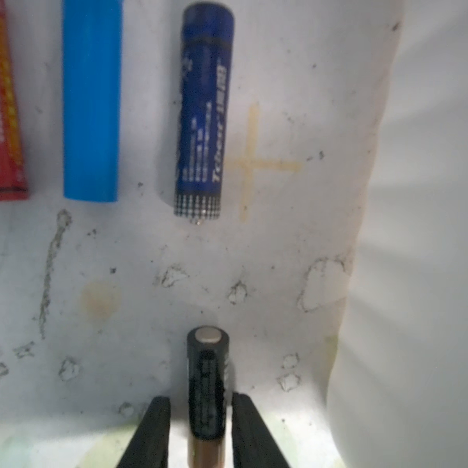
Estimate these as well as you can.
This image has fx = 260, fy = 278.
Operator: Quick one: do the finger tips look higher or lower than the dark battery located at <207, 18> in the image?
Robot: In the image, the finger tips appear lower than the dark battery located at <207, 18>.
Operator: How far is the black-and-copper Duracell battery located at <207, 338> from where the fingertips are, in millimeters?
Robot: From the end effector fingertips to the black-and-copper Duracell battery located at <207, 338> it is 26 millimeters.
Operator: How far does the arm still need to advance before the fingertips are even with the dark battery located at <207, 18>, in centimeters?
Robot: Moving straight along its axis, the tool tip reaches the level of the dark battery located at <207, 18> after 1.4 centimeters.
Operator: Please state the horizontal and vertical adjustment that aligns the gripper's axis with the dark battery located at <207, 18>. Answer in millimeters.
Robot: To line the gripper up with the dark battery located at <207, 18> in its own frame, it should move 1 millimeter to the right and 105 millimeters up.
